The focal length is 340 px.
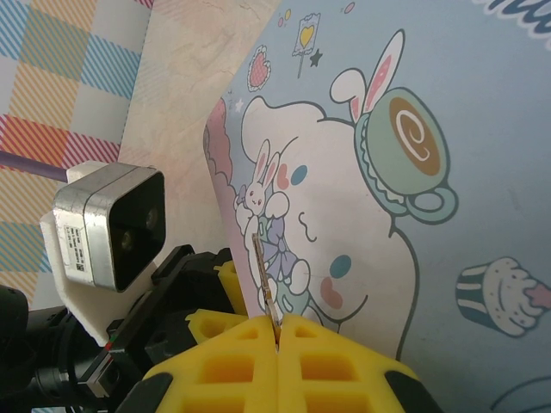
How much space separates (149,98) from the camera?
50.5cm

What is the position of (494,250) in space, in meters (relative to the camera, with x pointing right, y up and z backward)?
(0.044, -0.008, -0.066)

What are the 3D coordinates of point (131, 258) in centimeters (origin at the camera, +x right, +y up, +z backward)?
(-5.8, -2.1, -13.9)

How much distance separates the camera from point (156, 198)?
0.497ft

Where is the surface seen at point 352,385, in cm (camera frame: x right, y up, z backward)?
(1.4, -3.1, -6.0)

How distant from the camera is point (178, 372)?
64 millimetres

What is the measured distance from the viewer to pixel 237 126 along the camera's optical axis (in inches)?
6.15

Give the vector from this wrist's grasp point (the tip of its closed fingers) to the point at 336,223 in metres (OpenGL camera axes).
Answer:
(0.018, 0.030, -0.008)

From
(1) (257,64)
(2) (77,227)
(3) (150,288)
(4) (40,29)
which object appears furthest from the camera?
(4) (40,29)

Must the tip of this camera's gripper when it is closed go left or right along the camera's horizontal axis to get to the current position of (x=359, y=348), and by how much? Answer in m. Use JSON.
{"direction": "right", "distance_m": 0.017}

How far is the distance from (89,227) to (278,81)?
3.54 inches

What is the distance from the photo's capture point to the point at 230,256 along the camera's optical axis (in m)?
0.186

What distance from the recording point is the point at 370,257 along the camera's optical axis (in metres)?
0.088

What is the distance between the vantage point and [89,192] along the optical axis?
0.410ft

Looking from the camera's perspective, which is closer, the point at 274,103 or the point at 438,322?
the point at 438,322

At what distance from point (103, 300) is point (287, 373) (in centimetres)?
11.9

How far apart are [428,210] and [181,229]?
0.302m

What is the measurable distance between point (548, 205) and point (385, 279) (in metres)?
0.036

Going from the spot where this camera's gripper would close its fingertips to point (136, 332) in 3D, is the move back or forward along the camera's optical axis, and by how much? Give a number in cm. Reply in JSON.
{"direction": "forward", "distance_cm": 4.9}

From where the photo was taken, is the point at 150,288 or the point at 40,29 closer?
the point at 150,288

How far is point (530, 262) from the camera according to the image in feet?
0.199

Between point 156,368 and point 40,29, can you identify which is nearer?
point 156,368

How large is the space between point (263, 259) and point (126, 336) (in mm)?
69

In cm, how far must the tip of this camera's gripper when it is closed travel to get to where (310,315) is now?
1.5

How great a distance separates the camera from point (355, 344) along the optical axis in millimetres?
73

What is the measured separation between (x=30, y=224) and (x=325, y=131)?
656 mm

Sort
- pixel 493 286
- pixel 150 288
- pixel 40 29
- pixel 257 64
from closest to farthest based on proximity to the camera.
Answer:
pixel 493 286 → pixel 257 64 → pixel 150 288 → pixel 40 29
